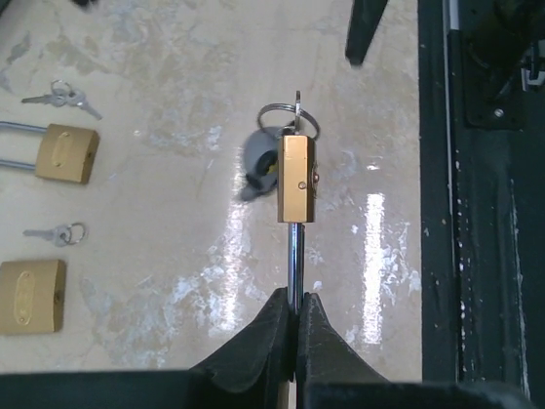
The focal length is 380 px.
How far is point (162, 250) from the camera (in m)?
0.375
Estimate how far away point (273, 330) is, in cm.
10.0
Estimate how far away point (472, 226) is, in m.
0.407
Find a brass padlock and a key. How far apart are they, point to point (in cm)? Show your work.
Brass padlock: pixel (31, 283), depth: about 34.2 cm
Key: pixel (59, 236), depth: about 36.8 cm
Difference in the image plane: about 4.3 cm
Depth difference = 36.8 - 34.2 = 2.6 cm
Straight-line distance = sqrt(difference in the image plane^2 + depth difference^2) = sqrt(4.3^2 + 2.6^2) = 5.0 cm
